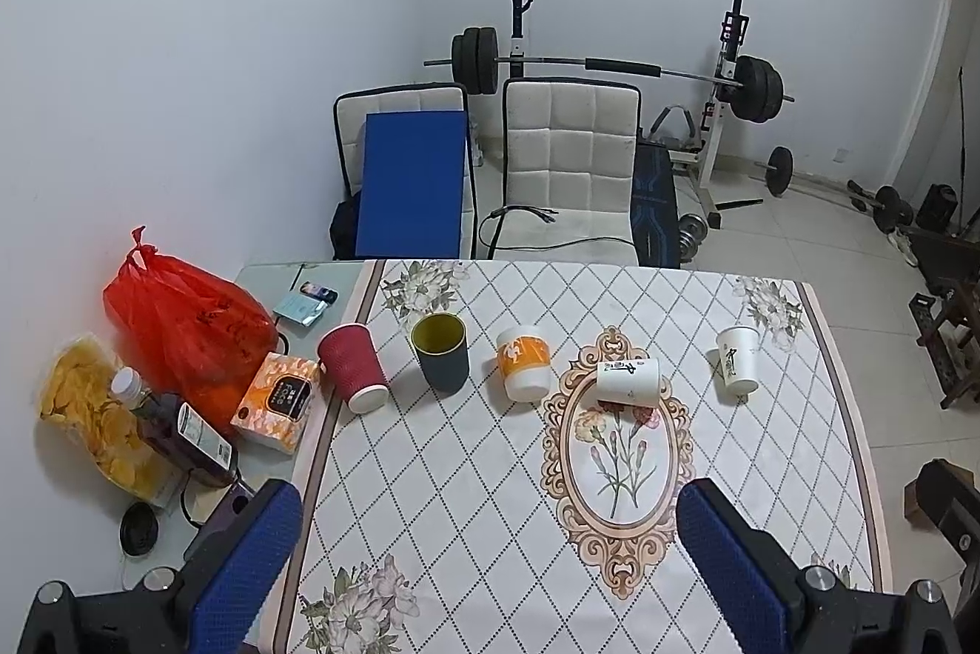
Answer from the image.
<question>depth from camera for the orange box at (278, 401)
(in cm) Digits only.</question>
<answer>60.8</answer>
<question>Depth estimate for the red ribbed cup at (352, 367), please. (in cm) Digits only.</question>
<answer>61.9</answer>
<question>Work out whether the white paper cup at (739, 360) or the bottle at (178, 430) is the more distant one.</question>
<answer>white paper cup</answer>
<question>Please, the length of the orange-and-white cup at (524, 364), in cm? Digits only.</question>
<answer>10.4</answer>
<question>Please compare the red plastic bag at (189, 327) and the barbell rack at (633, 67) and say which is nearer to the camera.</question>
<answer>red plastic bag</answer>
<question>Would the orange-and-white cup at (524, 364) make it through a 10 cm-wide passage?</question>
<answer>Yep</answer>
